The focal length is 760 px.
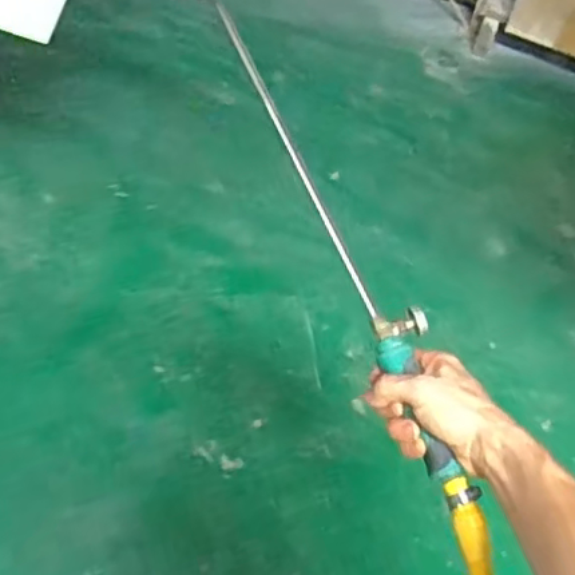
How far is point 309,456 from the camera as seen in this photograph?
45.71 inches

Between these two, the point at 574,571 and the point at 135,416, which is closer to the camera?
the point at 574,571

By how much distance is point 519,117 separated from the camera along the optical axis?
182.3 centimetres

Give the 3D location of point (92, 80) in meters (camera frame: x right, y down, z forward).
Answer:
(-0.397, -0.421, 1.528)

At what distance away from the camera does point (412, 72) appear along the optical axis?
1.812m

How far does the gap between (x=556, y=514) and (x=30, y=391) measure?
88.5cm

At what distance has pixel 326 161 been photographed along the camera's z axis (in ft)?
4.907

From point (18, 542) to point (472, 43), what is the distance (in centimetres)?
147.6

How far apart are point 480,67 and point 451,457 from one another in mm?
1447

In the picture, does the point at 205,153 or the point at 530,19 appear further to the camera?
the point at 530,19

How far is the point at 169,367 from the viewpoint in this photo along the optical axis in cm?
121.8

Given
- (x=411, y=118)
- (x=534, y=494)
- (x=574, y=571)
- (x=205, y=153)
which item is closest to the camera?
(x=574, y=571)

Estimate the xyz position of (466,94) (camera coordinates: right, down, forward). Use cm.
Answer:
(42.8, -46.4, 180.9)

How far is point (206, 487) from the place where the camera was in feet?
3.715

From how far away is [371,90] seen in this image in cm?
173.7

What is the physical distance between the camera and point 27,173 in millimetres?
1454

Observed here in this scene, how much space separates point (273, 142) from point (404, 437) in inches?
39.83

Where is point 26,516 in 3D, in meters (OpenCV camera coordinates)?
(-0.370, 0.325, 1.077)

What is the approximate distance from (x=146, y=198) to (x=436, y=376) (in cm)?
100.1

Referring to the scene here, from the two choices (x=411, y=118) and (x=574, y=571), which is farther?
(x=411, y=118)

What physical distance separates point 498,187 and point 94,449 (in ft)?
3.012

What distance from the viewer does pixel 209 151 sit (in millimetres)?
1518

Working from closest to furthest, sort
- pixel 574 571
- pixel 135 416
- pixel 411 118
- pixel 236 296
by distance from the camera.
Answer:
pixel 574 571, pixel 135 416, pixel 236 296, pixel 411 118
